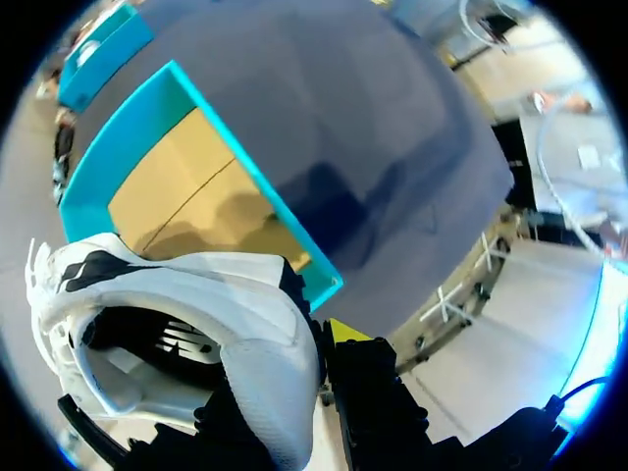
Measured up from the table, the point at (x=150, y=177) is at 0.0 in.
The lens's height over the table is 13.1 in.
